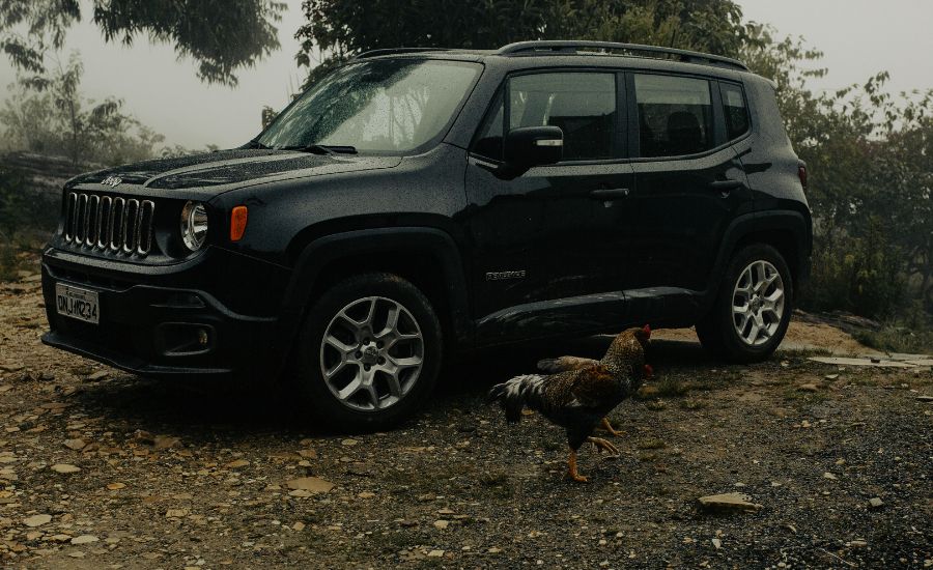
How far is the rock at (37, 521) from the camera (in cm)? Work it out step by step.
Edge pixels: (23, 523), (52, 517)
Real span ≈ 12.0 cm
Span in the image = √((52 - 23)² + (523 - 517)²) = 30 px
Focal length ≈ 1120 px
Distance from the camera = focal length × real span / span in the image = 1120 × 12.0 / 30 = 448.0 cm
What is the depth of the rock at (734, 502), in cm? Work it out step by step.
Edge pixels: (697, 500), (761, 504)
Real span ≈ 26.3 cm
Span in the image = √((761 - 697)² + (504 - 500)²) = 64 px
Distance from the camera = focal length × real span / span in the image = 1120 × 26.3 / 64 = 460.2 cm
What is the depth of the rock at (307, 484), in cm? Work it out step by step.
Edge pixels: (287, 482), (332, 488)
Real span ≈ 20.9 cm
Span in the image = √((332 - 287)² + (488 - 482)²) = 45 px
Distance from the camera = focal length × real span / span in the image = 1120 × 20.9 / 45 = 520.2 cm
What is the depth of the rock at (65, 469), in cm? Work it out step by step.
Edge pixels: (50, 468), (80, 469)
Real span ≈ 14.0 cm
Span in the image = √((80 - 50)² + (469 - 468)²) = 30 px
Distance from the camera = focal length × real span / span in the image = 1120 × 14.0 / 30 = 522.7 cm
